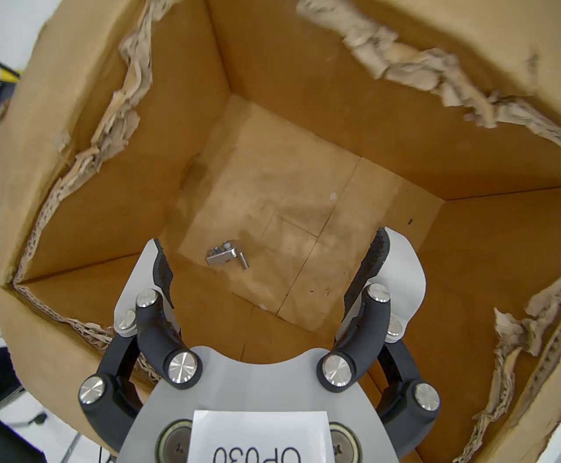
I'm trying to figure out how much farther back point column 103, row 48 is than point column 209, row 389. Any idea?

~5.1 cm

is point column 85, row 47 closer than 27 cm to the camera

yes

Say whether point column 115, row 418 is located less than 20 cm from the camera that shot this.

yes

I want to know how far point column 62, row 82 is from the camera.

~12.2 cm

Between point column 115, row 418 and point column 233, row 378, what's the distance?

~4.4 cm

